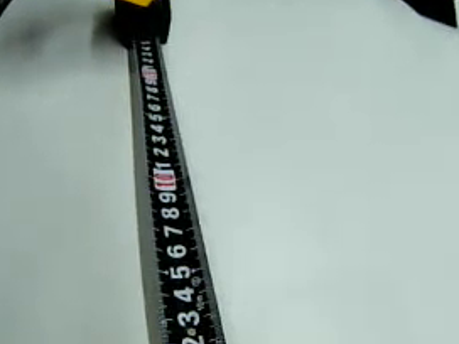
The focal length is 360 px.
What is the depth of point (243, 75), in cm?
25.2
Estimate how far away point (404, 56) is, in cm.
30.2
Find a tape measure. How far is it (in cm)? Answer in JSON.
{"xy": [178, 284], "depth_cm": 14.1}
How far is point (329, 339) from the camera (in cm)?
13.9
